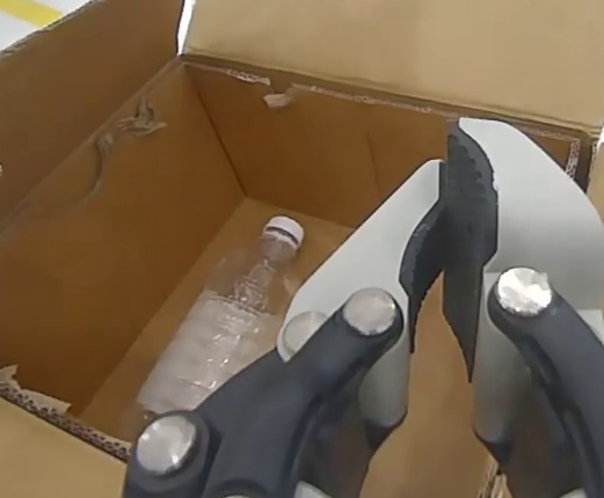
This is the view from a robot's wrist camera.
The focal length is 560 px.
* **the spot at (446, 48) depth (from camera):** 32 centimeters
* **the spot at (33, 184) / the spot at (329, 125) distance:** 18 centimeters
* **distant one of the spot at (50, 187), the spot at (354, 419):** the spot at (50, 187)
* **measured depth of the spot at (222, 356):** 42 centimeters
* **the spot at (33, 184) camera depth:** 37 centimeters
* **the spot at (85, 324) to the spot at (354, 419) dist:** 37 centimeters
